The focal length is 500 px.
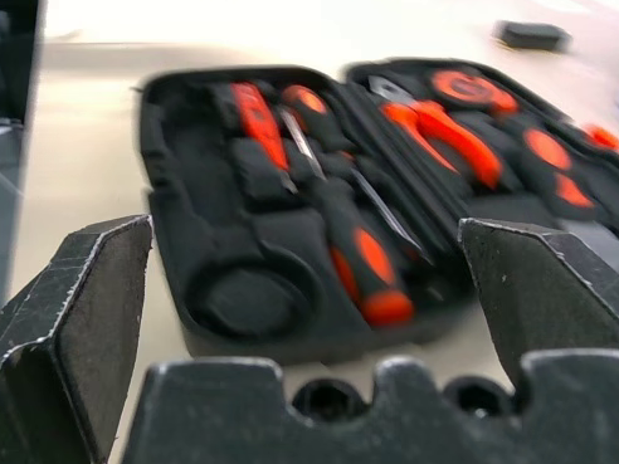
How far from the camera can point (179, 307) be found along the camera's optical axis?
7.65 inches

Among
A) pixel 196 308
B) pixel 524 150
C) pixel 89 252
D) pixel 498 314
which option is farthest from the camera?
pixel 524 150

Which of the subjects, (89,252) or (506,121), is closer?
(89,252)

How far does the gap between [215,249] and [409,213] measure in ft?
0.34

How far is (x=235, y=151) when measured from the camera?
29.3 centimetres

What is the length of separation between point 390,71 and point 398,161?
13.8cm

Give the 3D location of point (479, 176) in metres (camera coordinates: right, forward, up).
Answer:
(0.103, 0.306, 0.034)

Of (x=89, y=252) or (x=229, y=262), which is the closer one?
(x=89, y=252)

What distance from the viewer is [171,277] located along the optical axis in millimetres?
207

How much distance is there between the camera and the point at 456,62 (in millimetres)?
417

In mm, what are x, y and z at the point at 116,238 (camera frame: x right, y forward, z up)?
(-32, 79, -1)

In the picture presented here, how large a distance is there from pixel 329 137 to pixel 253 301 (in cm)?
14.0

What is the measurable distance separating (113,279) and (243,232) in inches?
6.85

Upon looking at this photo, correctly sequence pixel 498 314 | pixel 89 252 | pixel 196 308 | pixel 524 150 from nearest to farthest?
pixel 89 252 → pixel 498 314 → pixel 196 308 → pixel 524 150

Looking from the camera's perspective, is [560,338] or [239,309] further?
[239,309]

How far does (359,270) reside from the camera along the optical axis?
0.23m

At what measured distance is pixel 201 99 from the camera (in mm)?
352

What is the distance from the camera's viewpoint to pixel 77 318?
0.06 m

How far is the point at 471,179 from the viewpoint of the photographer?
12.01 inches

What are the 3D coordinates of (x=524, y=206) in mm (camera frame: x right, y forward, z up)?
(120, 286, 14)

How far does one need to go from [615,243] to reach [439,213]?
0.313 feet

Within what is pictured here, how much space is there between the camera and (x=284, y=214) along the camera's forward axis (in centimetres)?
26.7
